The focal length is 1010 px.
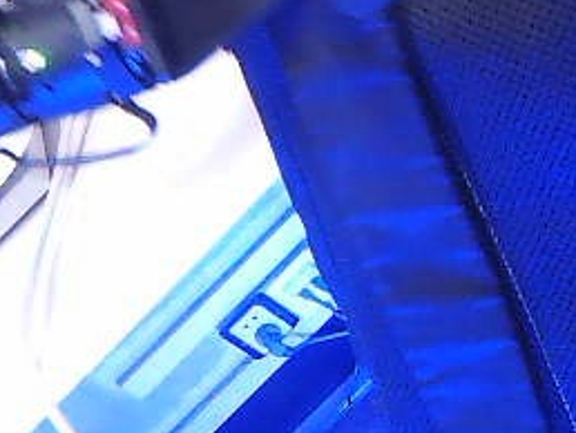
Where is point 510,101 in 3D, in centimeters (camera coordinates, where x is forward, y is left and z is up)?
(40.8, -9.1, 4.7)

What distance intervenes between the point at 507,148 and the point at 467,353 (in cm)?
9.8

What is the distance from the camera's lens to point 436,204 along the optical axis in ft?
1.426

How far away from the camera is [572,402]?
0.451 metres

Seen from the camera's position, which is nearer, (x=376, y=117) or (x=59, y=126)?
(x=376, y=117)

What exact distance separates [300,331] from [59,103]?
3.160 feet

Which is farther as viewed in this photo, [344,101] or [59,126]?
[59,126]

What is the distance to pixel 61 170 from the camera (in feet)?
2.419

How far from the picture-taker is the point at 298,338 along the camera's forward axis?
1.409 meters

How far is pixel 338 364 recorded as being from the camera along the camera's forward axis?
4.768 ft

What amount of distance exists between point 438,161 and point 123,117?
1.189 ft

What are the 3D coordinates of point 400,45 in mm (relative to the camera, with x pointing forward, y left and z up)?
(414, -46, 70)

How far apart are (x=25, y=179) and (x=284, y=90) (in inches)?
12.77

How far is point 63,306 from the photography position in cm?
65.2

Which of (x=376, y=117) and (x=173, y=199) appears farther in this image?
(x=173, y=199)

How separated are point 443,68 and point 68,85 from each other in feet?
0.546

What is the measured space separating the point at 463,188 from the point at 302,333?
990 mm

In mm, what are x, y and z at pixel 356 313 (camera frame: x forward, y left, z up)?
(478, -32, -45)

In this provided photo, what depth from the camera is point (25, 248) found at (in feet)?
2.375

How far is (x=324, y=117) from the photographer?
436mm

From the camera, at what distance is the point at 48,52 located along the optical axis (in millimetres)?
451
